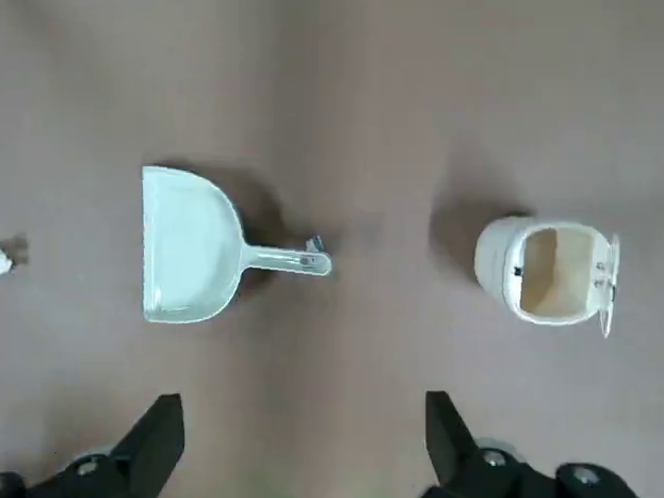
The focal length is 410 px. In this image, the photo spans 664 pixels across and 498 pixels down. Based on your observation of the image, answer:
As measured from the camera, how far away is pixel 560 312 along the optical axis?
0.54m

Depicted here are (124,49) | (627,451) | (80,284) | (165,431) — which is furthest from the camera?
(627,451)

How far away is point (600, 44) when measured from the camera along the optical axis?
58.5cm

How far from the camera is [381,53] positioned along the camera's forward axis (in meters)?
0.59

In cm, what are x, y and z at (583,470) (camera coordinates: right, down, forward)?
(5.5, 4.8, 8.9)

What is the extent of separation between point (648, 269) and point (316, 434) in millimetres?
587

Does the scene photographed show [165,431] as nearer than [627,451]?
Yes

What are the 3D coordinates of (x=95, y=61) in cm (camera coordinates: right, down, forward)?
(-33.9, -26.9, 58.7)

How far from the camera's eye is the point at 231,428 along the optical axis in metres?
0.67

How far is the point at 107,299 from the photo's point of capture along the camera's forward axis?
0.64 meters

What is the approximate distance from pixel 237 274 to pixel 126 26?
38.6 centimetres

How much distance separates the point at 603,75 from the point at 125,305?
0.79 meters

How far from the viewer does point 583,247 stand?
20.93 inches

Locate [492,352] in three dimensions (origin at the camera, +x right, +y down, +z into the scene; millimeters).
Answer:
(257, 165, 656)

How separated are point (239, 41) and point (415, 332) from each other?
50.6 centimetres

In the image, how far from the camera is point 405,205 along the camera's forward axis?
620 millimetres

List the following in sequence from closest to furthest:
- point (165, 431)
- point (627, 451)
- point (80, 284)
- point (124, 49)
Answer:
point (165, 431) < point (124, 49) < point (80, 284) < point (627, 451)

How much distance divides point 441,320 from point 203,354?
38.2 cm

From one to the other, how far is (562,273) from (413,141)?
0.29 m

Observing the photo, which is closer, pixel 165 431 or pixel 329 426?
pixel 165 431

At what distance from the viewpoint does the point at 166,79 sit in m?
0.59

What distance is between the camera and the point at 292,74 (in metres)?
0.59

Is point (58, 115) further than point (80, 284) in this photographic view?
No
